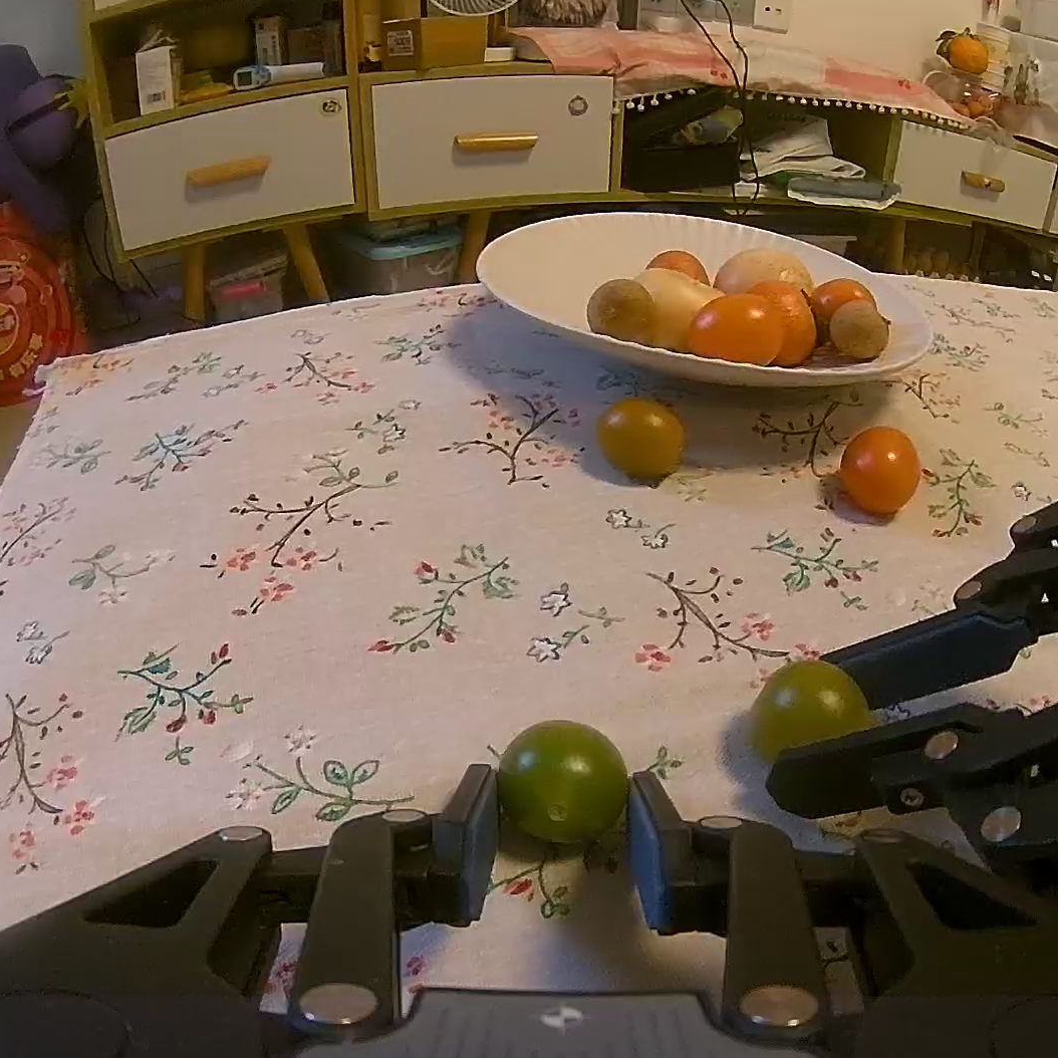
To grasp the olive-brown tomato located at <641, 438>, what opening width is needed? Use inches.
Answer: about 1.2 in
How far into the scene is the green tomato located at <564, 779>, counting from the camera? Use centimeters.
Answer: about 14.9 cm
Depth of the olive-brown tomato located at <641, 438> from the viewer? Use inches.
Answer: about 10.0 in
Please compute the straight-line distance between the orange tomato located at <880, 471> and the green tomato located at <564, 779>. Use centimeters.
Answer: about 17.1 cm
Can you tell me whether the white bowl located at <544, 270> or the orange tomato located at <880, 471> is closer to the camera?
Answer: the orange tomato
